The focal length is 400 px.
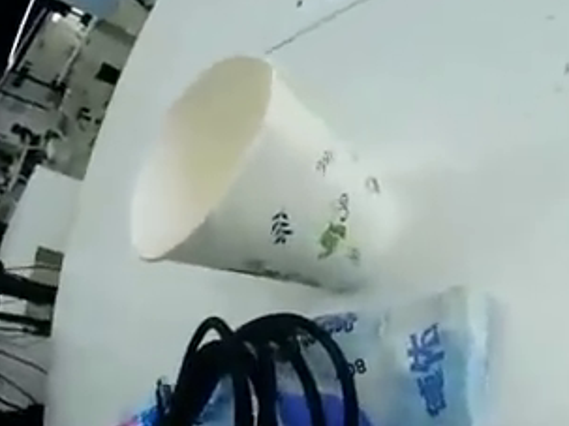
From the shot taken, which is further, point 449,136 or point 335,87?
point 335,87

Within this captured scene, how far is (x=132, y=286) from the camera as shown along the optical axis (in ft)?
1.039

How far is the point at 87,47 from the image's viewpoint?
3696 mm

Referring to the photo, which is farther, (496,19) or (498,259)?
(496,19)

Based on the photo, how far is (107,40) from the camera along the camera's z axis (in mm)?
3600

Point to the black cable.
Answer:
(273, 408)

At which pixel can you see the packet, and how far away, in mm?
(423, 380), 107 mm

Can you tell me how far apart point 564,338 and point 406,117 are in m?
0.113

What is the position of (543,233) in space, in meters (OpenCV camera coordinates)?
(0.084, 0.003, 0.109)

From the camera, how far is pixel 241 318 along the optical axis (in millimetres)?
200

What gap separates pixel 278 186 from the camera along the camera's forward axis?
0.347 feet

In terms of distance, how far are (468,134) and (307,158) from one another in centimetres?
7.6

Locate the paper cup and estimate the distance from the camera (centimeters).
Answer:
(254, 182), 10.1 centimeters

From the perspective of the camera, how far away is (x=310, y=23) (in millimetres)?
256

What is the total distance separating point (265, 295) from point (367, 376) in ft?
0.251

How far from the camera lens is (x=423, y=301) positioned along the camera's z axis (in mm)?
119

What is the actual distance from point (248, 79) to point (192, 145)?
0.030 m

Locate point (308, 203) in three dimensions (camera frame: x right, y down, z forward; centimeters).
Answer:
(0.7, -0.3, 11.5)

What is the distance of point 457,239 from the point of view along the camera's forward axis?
132 millimetres

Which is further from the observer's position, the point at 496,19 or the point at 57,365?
the point at 57,365
